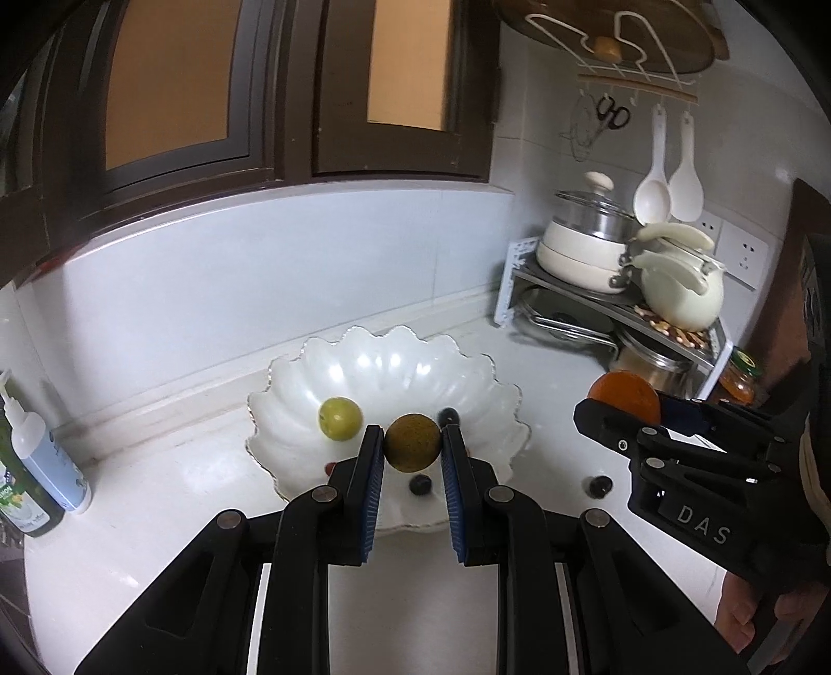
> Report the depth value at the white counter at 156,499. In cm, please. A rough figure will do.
24cm
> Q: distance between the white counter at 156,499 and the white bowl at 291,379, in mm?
224mm
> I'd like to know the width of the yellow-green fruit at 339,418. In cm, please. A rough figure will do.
5cm
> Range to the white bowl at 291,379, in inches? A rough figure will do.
14in
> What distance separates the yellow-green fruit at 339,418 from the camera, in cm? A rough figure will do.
32cm
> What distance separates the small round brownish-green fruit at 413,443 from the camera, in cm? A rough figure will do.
11cm
